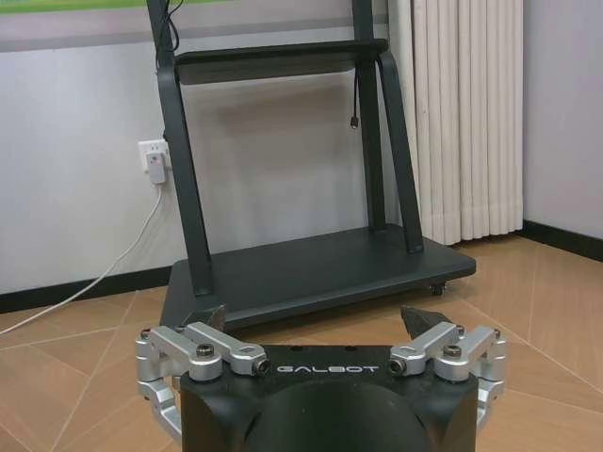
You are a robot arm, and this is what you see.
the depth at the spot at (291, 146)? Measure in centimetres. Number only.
111.8
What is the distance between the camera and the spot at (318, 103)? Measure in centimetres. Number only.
110.5
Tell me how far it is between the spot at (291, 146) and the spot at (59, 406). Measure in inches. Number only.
33.0
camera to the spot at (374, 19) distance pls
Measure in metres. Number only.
1.083
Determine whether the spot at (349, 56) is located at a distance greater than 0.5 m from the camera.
Yes.
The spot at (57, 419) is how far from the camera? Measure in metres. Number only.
0.606
